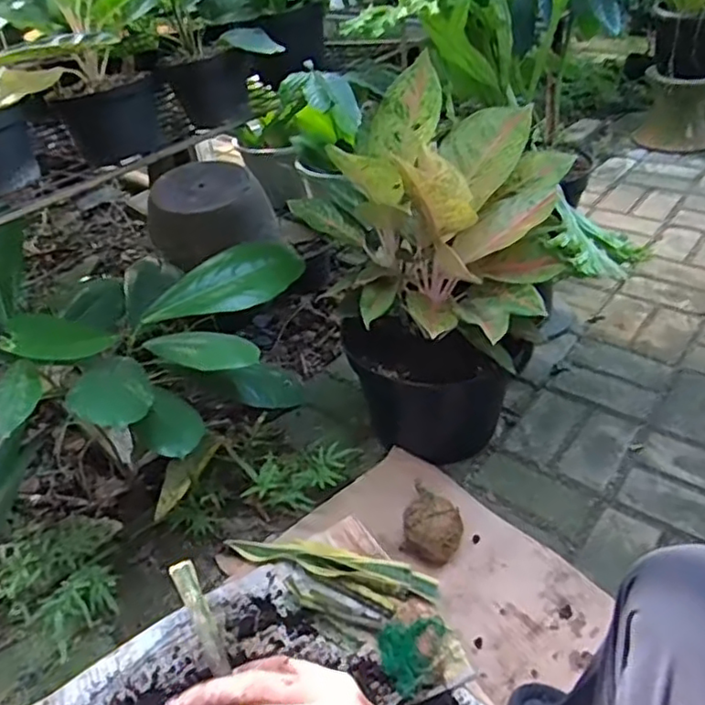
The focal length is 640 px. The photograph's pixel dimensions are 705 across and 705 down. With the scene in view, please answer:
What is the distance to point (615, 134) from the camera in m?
2.317

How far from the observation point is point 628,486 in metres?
1.098

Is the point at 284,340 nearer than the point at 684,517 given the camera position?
No

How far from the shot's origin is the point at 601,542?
1020mm

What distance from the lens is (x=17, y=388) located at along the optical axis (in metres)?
0.849

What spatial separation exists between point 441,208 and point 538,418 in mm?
564

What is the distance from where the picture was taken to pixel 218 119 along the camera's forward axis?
98.4 centimetres

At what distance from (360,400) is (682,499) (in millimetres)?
581

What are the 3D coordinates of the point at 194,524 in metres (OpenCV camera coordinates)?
(-0.260, 0.280, 1.077)

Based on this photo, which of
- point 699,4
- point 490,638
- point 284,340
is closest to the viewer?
point 490,638

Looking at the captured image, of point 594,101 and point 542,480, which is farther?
point 594,101

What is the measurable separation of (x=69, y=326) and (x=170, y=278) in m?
0.271

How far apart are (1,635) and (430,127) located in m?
0.992

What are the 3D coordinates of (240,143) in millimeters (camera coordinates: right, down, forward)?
(-347, -652, 1943)

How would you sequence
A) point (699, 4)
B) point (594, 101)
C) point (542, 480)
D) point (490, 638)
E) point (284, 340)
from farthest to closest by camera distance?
1. point (594, 101)
2. point (699, 4)
3. point (284, 340)
4. point (542, 480)
5. point (490, 638)

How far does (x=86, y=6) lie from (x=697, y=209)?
1.740 metres

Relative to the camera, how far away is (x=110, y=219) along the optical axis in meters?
2.106

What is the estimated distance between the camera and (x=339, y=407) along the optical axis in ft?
4.216

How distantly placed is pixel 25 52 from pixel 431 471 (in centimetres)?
86.3

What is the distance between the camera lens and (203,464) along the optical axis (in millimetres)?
1157

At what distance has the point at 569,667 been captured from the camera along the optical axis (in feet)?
2.868

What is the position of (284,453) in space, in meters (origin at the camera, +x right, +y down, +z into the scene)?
(-0.121, 0.180, 1.165)

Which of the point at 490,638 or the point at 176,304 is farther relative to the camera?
the point at 176,304
